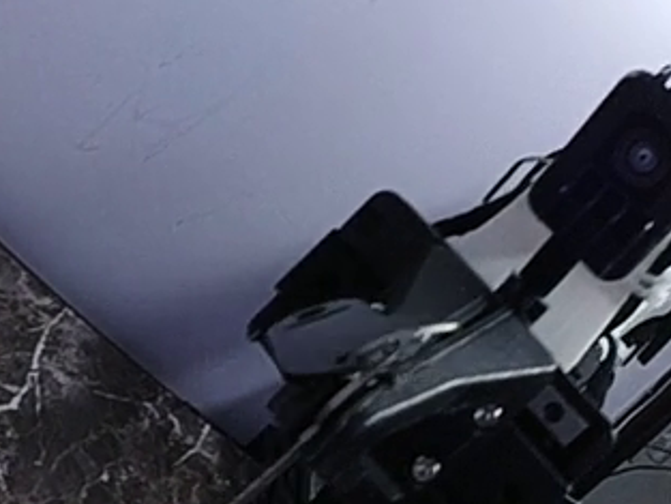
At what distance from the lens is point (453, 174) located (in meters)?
0.673

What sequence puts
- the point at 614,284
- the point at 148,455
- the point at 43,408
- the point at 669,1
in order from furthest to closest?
the point at 669,1 > the point at 148,455 > the point at 43,408 > the point at 614,284

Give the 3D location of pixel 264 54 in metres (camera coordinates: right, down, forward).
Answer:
(-0.064, -0.177, 0.646)

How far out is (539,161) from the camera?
2.047 ft

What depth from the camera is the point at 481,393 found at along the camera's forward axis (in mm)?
159

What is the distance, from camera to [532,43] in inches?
25.09

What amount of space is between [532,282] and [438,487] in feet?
0.208

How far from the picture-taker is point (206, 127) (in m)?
0.665

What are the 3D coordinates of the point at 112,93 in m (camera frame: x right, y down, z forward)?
(-0.209, -0.147, 0.657)

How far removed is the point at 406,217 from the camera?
20.4 centimetres

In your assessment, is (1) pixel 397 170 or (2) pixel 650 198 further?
(1) pixel 397 170

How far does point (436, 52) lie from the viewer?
642mm

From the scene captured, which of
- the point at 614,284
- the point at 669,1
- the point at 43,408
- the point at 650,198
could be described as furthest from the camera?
the point at 669,1

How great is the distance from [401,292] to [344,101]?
504 mm

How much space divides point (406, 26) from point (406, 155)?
118 millimetres

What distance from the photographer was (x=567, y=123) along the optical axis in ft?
2.155

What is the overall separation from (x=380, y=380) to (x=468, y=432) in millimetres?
68

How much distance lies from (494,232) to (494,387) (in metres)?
0.070

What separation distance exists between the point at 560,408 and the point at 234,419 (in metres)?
0.590

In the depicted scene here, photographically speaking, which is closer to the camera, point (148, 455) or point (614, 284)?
point (614, 284)

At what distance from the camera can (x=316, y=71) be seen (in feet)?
2.131

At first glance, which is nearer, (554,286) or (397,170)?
(554,286)

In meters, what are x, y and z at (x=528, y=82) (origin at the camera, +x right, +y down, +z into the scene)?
(0.177, -0.154, 0.647)
